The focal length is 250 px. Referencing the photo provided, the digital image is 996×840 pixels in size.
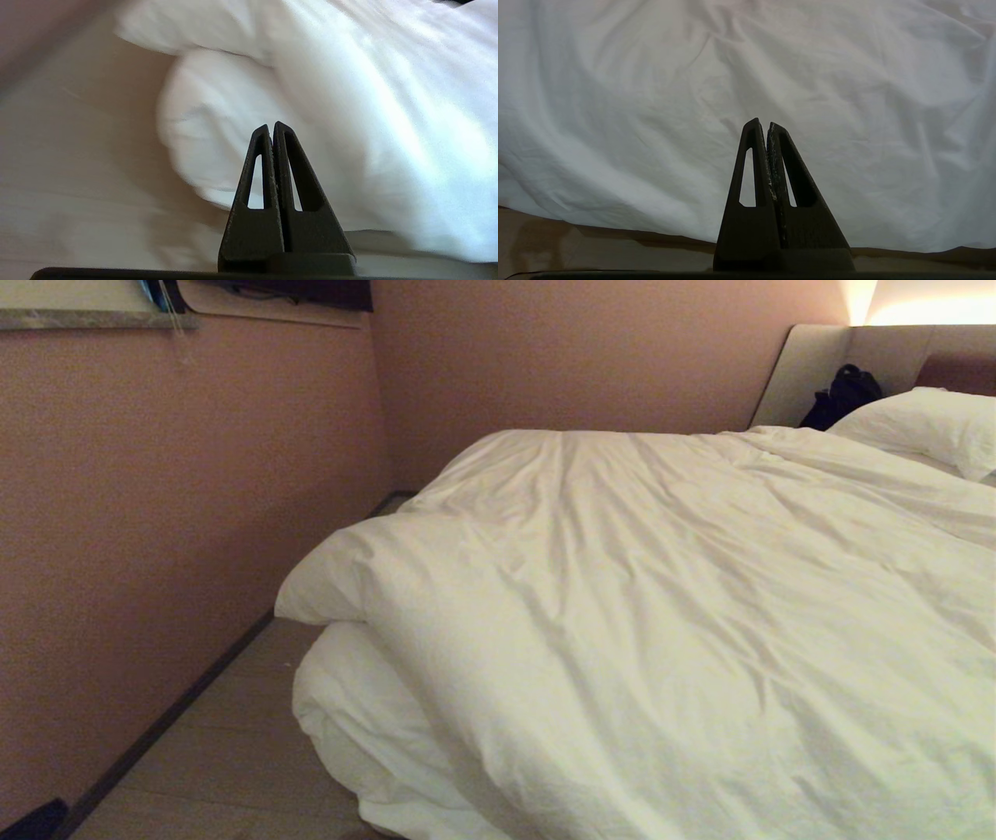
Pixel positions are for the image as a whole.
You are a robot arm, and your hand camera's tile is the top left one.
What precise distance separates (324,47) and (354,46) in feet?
0.262

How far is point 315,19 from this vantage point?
39.7cm

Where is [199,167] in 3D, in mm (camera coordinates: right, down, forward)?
(-113, 51, 548)

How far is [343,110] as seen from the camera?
39.0 cm

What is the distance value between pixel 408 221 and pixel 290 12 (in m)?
0.401

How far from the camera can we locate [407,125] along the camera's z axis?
0.424 meters

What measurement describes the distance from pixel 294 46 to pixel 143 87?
0.836 metres

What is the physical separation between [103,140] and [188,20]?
0.625m

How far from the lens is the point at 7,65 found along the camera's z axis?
92.2cm

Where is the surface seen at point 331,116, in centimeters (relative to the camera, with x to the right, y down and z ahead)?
(12.7, -4.3, 39.9)

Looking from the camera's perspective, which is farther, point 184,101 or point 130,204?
point 130,204

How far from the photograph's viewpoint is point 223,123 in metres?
0.444

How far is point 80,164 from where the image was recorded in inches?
31.83

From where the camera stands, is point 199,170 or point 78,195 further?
point 78,195

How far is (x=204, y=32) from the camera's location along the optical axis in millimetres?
461

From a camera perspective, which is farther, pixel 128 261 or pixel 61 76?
pixel 61 76

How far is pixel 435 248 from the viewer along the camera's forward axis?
1.587ft

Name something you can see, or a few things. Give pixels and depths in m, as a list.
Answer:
- duvet (201, 127): 0.463 m
